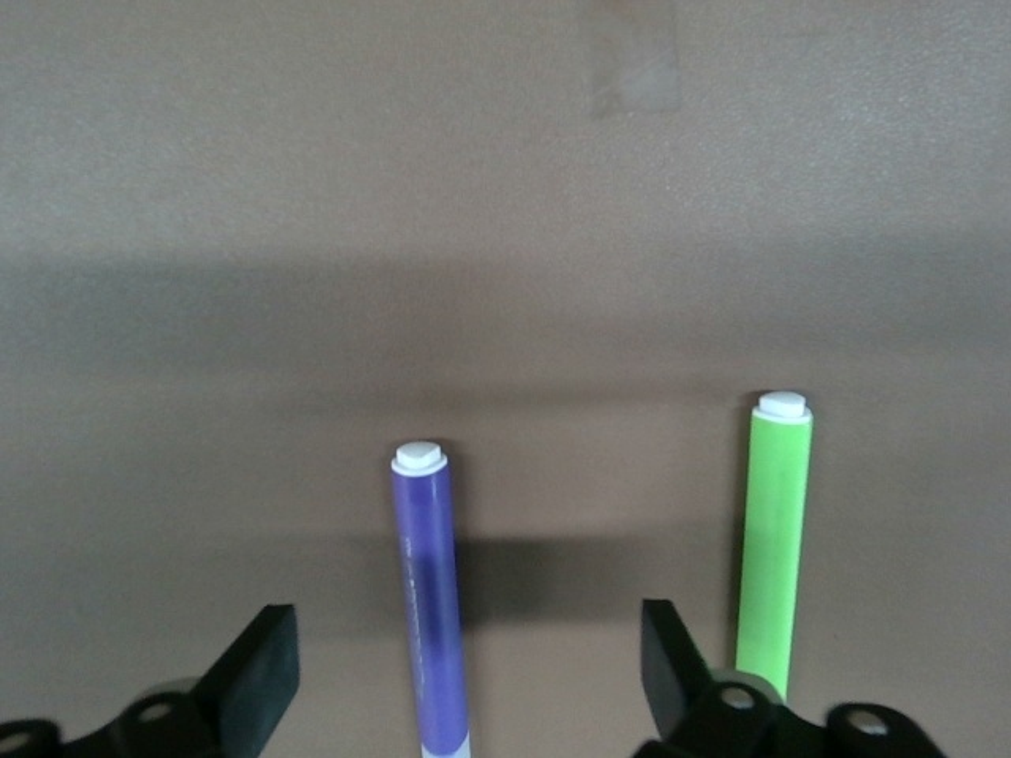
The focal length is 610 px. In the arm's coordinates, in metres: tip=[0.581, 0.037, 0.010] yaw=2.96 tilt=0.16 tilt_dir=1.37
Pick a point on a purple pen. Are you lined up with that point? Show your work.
Purple pen: pixel (430, 600)
Where the gripper would land: (476, 575)
Gap right in the image ≈ -0.013 m
Gap up in the image ≈ -0.002 m
Image right, in the arm's axes = (cos(yaw), sin(yaw)) = (cos(2.96), sin(2.96)) = (-0.984, 0.181)
Image up, in the arm's axes = (-sin(yaw), cos(yaw)) = (-0.181, -0.984)
Move = gap right × image right + gap up × image up = -0.013 × (-0.984, 0.181) + (-0.002) × (-0.181, -0.984) = (0.013, 0.000) m
New position = tip + move = (0.581, 0.037) + (0.013, 0.000) = (0.594, 0.037) m
Distance to move = √(0.013² + 0.000²) = 0.013 m
Lined up (within 0.02 m)? 0.013 < 0.02, so yes
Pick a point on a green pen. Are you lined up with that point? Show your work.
Green pen: pixel (777, 539)
Where the gripper would land: (476, 575)
Gap right in the image ≈ 0.087 m
Gap up in the image ≈ 0.013 m
Image right, in the arm's axes = (cos(yaw), sin(yaw)) = (cos(2.96), sin(2.96)) = (-0.984, 0.181)
Image up, in the arm's axes = (-sin(yaw), cos(yaw)) = (-0.181, -0.984)
Move = gap right × image right + gap up × image up = 0.087 × (-0.984, 0.181) + 0.013 × (-0.181, -0.984) = (-0.088, 0.003) m
New position = tip + move = (0.581, 0.037) + (-0.088, 0.003) = (0.493, 0.040) m
Distance to move = √((-0.088)² + 0.003²) = 0.088 m
Lined up (within 0.02 m)? 0.088 ≥ 0.02, so no
